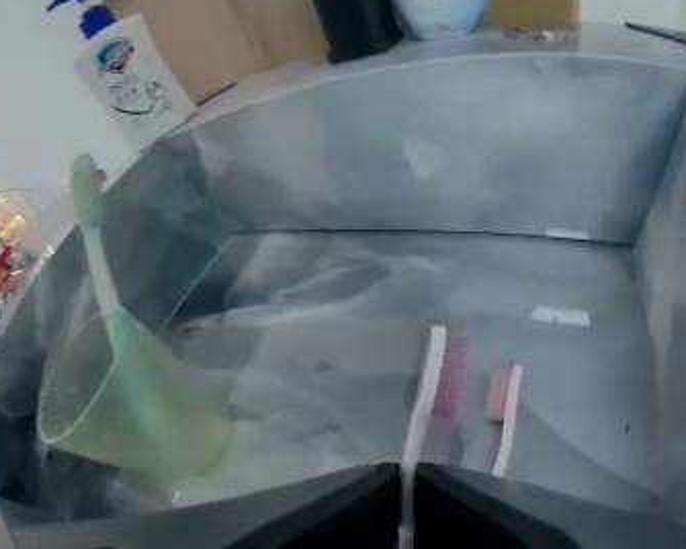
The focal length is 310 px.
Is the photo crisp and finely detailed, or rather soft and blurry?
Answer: The photo is rather soft and blurry.
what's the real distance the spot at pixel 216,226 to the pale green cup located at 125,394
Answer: roughly 25.5 cm
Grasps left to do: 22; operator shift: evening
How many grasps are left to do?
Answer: There are 22 grasps left to do.
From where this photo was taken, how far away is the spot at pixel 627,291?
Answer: roughly 14.8 cm
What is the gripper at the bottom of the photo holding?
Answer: It is holding a white toothbrush with pink bristles.
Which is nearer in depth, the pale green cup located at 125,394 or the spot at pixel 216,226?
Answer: the pale green cup located at 125,394
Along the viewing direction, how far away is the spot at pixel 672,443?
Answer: roughly 7.9 cm
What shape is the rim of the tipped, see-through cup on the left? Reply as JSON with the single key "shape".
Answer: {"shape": "round"}
